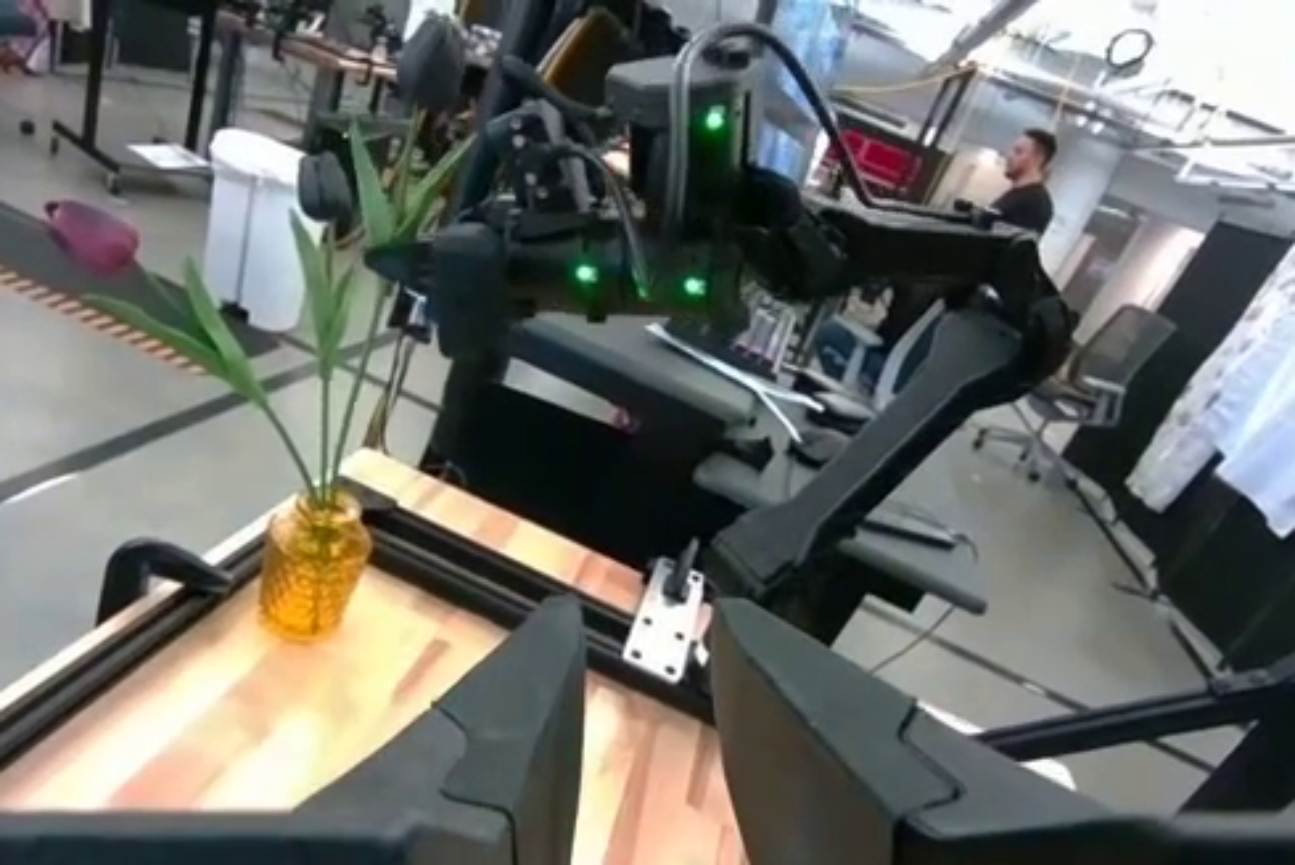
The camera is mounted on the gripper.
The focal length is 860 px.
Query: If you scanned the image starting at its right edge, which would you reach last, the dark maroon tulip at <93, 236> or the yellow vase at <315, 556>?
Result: The dark maroon tulip
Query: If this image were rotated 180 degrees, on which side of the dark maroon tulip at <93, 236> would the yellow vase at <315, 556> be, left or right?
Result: Left
